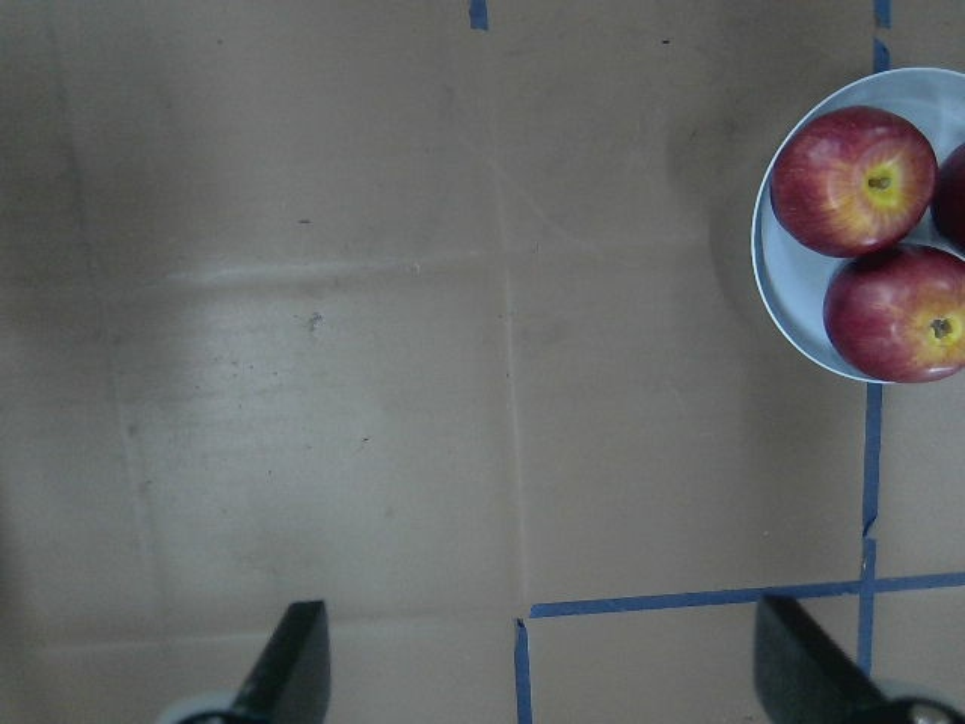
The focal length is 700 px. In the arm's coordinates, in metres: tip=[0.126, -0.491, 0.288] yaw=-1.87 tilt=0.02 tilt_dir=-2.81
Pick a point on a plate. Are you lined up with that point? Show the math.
Plate: at (792, 275)
Spot straight below the gripper: (503, 401)
Gap right in the picture ~ 0.174 m
Gap up in the picture ~ 0.077 m
Picture right, in the arm's axes = (cos(yaw), sin(yaw)) = (cos(-1.87), sin(-1.87)) = (-0.295, -0.956)
Picture up, in the arm's axes = (-sin(yaw), cos(yaw)) = (0.956, -0.295)
Move = gap right * picture right + gap up * picture up = 0.174 * (-0.295, -0.956) + 0.077 * (0.956, -0.295) = (0.022, -0.189) m
Goal = tip + move = (0.126, -0.491) + (0.022, -0.189) = (0.148, -0.680) m
Distance to move = sqrt(0.022**2 + (-0.189)**2) = 0.190 m
Lined up (within 0.02 m)? 0.190 >= 0.02, so no
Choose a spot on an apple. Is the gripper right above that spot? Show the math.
Apple: at (852, 180)
Spot straight below the gripper: (503, 401)
Gap right in the picture ~ 0.176 m
Gap up in the picture ~ 0.123 m
Picture right, in the arm's axes = (cos(yaw), sin(yaw)) = (cos(-1.87), sin(-1.87)) = (-0.295, -0.956)
Picture up, in the arm's axes = (-sin(yaw), cos(yaw)) = (0.956, -0.295)
Move = gap right * picture right + gap up * picture up = 0.176 * (-0.295, -0.956) + 0.123 * (0.956, -0.295) = (0.066, -0.205) m
Goal = tip + move = (0.126, -0.491) + (0.066, -0.205) = (0.192, -0.696) m
Distance to move = sqrt(0.066**2 + (-0.205)**2) = 0.215 m
Lined up (within 0.02 m)? 0.215 >= 0.02, so no
